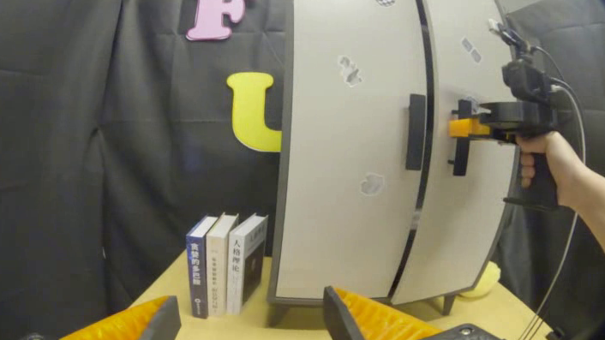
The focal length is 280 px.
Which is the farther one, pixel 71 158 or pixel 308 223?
pixel 71 158

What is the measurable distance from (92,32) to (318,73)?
3.116 ft

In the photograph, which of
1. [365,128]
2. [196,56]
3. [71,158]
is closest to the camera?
[365,128]

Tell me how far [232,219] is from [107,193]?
2.137ft

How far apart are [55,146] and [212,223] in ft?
2.026

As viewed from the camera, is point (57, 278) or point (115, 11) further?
point (115, 11)

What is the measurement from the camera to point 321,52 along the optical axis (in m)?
0.458

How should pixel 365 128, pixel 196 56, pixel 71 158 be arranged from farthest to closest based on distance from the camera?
pixel 196 56, pixel 71 158, pixel 365 128

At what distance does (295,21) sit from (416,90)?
27.3cm

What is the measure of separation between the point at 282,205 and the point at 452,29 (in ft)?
1.849

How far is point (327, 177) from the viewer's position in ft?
1.655

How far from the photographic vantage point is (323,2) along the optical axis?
43.7 cm

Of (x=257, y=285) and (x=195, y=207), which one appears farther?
(x=195, y=207)

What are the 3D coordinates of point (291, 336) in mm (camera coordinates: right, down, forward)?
(-2, 468, 567)

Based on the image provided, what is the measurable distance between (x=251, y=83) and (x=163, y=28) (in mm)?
493

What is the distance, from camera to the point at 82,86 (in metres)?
0.712

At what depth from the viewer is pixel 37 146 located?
0.541 meters

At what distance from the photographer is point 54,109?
0.598m

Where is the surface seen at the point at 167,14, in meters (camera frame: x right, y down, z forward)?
(-0.549, -0.774, 0.903)

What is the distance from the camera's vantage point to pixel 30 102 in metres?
0.491

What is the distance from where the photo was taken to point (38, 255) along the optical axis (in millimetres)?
521

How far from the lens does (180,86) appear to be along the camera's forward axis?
971 millimetres

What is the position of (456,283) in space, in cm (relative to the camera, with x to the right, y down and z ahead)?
(40.4, 31.7, 55.7)
